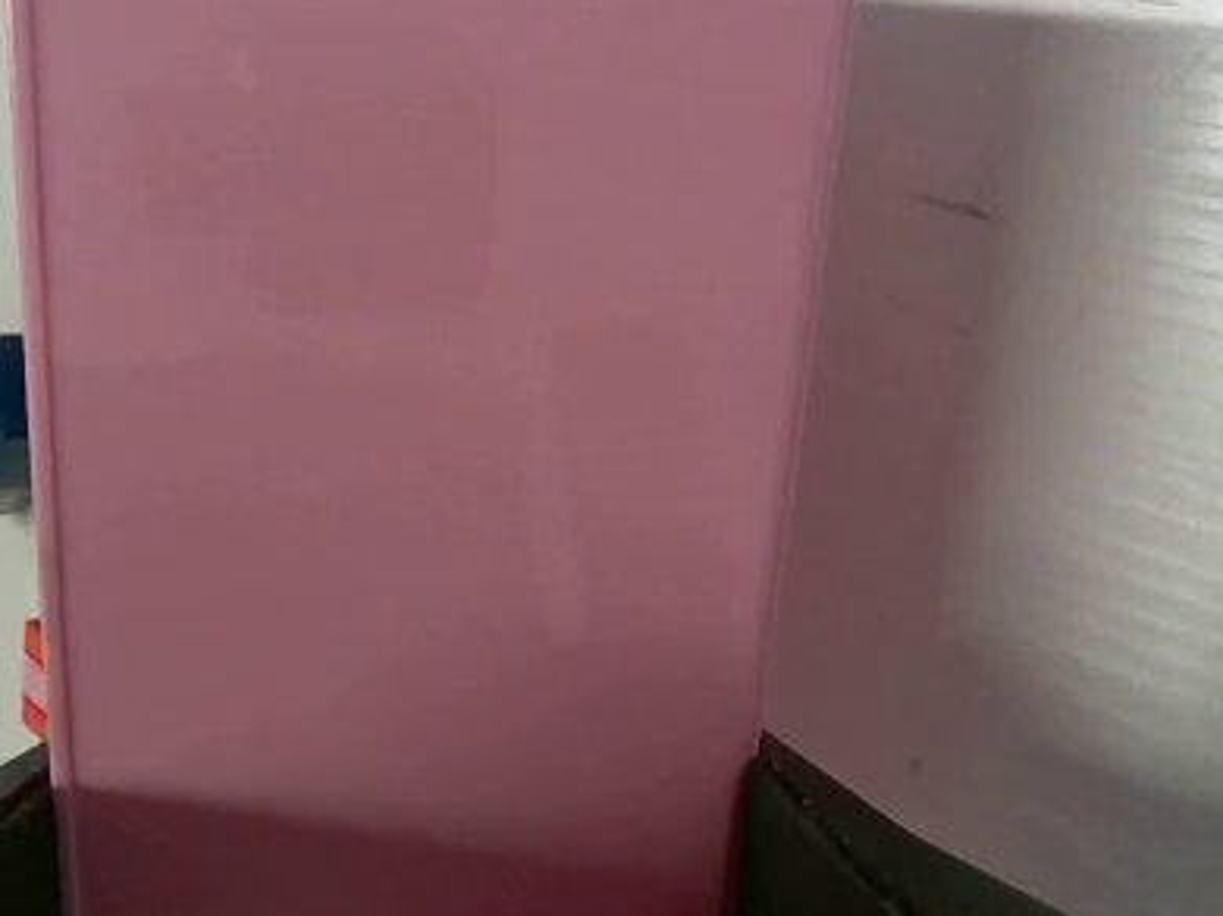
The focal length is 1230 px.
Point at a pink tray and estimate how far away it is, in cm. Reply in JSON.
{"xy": [424, 142], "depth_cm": 10.2}
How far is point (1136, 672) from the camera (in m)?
0.15
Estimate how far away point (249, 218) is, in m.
0.10
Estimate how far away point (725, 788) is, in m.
0.12
